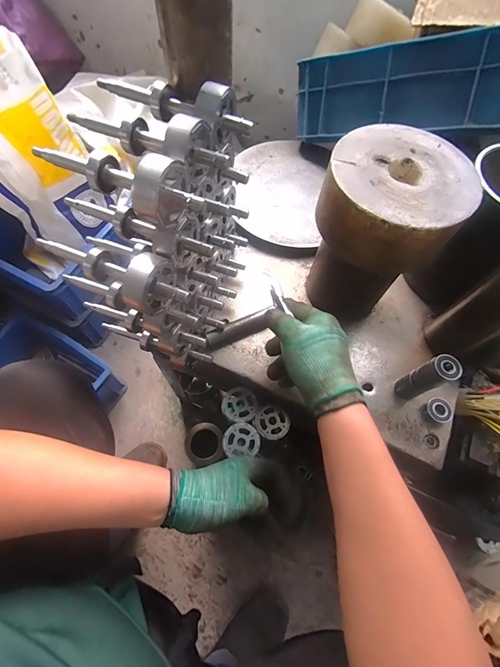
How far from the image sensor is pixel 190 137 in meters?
0.25

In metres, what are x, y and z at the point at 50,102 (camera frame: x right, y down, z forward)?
(-0.360, -0.416, 0.569)

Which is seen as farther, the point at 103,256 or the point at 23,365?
the point at 23,365

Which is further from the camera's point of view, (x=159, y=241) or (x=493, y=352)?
(x=493, y=352)

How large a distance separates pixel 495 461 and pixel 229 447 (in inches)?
16.50

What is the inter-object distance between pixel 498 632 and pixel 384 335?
59.3 centimetres

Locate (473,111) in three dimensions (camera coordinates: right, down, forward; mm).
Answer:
(327, -325, 462)

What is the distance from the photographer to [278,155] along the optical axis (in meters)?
0.61

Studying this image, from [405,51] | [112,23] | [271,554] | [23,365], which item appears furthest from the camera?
[112,23]

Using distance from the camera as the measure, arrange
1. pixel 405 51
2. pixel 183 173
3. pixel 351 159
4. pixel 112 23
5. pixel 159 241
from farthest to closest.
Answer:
pixel 112 23 → pixel 405 51 → pixel 351 159 → pixel 159 241 → pixel 183 173

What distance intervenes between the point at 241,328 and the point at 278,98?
0.74 meters

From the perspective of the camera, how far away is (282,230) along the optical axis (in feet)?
1.74

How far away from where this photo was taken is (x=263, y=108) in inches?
34.88

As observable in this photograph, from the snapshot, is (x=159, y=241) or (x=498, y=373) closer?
(x=159, y=241)

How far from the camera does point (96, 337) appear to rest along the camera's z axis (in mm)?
906

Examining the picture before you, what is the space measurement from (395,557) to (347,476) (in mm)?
66

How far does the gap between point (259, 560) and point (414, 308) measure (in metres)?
0.66

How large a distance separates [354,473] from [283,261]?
352mm

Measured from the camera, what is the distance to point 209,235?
0.36 metres

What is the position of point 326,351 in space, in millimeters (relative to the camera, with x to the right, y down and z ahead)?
(77, 18, 318)

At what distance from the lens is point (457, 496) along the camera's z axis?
528 mm

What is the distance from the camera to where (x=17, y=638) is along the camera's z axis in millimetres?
244

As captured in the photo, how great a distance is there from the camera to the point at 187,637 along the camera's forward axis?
373mm
